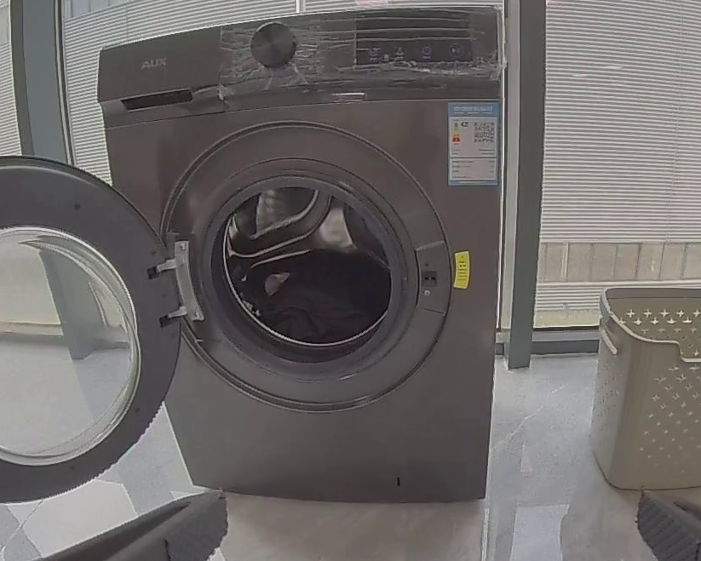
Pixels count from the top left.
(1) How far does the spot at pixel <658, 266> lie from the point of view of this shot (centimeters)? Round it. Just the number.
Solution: 116
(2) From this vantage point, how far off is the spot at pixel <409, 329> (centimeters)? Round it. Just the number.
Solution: 66
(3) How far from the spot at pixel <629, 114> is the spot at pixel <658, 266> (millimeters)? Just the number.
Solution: 482
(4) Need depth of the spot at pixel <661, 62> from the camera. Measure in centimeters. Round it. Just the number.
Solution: 94
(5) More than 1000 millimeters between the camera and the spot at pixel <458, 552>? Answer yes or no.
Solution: No
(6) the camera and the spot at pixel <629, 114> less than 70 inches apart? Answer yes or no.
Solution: Yes
